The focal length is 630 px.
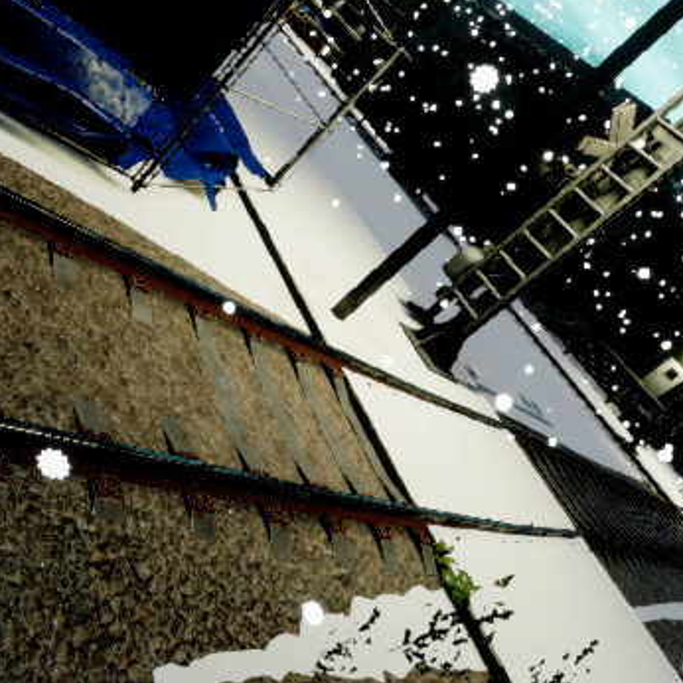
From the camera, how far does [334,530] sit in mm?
5038

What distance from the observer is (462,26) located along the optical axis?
42.2 meters

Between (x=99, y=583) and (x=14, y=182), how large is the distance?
340 cm

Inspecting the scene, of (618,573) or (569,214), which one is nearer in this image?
(569,214)

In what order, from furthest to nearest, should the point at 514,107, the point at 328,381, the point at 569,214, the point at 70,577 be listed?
the point at 514,107
the point at 569,214
the point at 328,381
the point at 70,577

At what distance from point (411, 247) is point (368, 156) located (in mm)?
23392

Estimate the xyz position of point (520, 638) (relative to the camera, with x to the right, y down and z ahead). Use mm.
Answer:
(1677, 2837, 6361)

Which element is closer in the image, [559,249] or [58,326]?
[58,326]

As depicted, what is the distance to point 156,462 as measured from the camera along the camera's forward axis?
3.65m

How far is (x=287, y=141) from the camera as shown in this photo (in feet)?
50.2

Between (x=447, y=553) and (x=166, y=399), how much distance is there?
125 inches

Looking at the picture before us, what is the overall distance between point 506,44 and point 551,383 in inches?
931

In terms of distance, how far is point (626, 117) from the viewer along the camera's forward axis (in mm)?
9706

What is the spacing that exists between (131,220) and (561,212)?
7507 mm

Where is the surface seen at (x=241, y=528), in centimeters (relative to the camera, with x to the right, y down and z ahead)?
(-68, 124, 423)

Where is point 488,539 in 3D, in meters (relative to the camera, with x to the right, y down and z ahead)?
(1.63, 2.24, 7.47)

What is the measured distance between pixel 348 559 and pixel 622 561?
935 centimetres

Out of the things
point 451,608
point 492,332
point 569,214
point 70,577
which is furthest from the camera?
point 492,332

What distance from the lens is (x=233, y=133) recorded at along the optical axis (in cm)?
1117

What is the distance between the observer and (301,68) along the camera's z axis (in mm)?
36993

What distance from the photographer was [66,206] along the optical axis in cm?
530

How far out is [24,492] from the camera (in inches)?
119

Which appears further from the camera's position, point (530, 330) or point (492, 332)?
point (530, 330)
